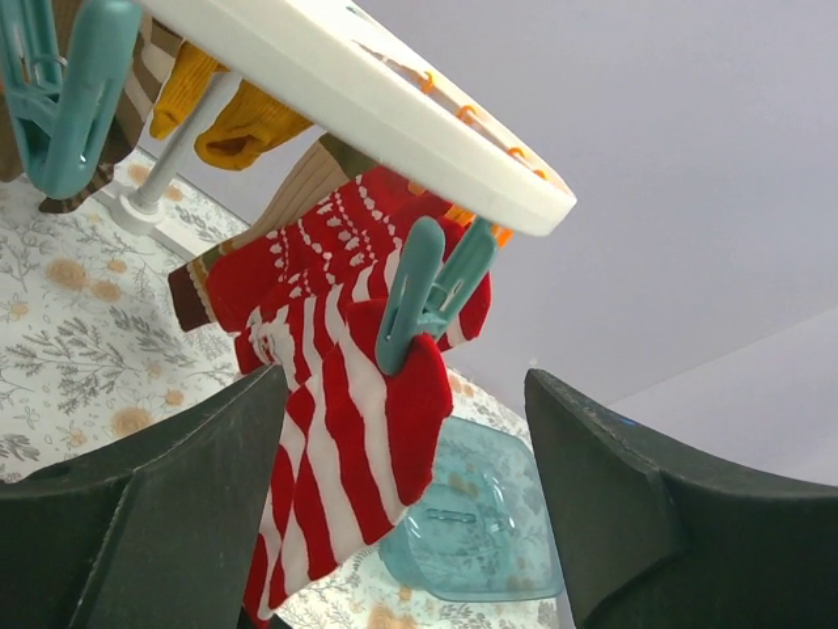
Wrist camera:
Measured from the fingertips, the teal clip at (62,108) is 11.1 cm away.
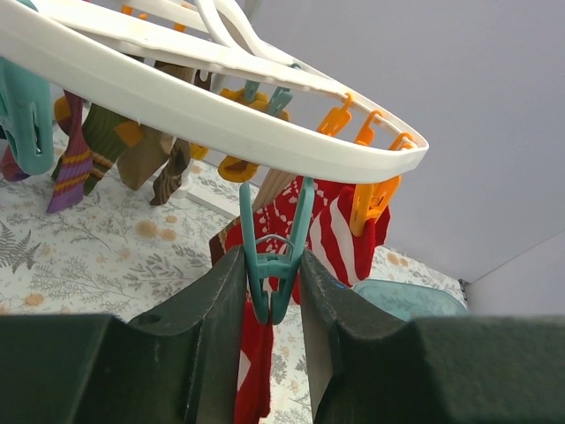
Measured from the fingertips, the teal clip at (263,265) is 1.2 cm away.
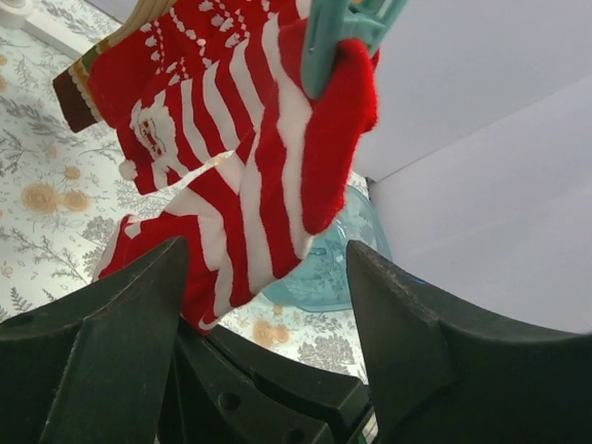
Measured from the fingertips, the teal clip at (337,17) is 8.1 cm away.
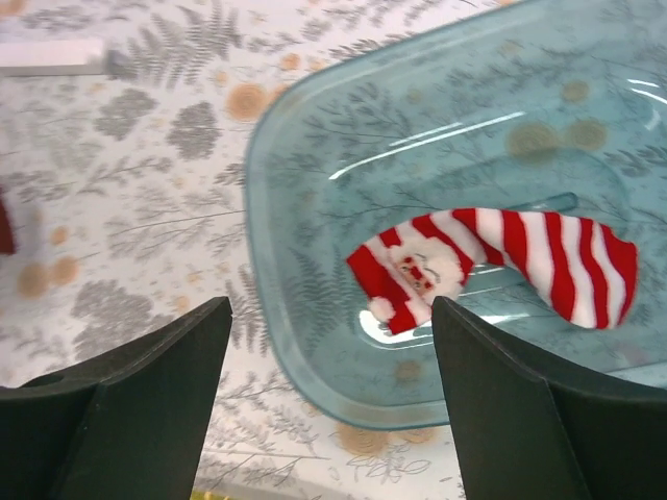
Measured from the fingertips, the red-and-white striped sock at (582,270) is 20.2 cm away.
